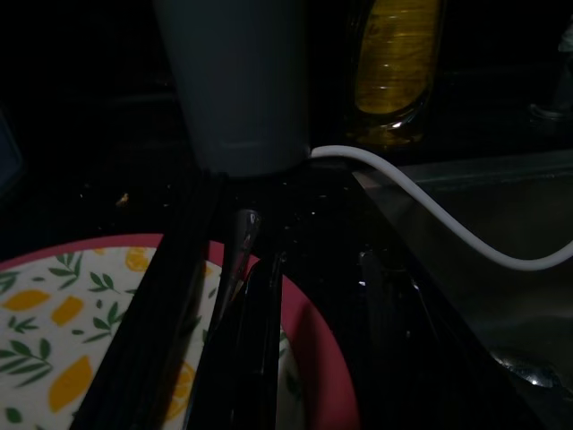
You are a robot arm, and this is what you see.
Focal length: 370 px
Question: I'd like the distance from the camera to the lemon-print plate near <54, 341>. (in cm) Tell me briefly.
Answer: Somewhere near 15.9 cm.

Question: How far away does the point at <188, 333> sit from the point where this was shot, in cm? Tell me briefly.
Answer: The camera is 15.9 cm from the point at <188, 333>.

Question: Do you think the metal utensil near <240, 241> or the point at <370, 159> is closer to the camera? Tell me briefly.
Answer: Going with the metal utensil near <240, 241>.

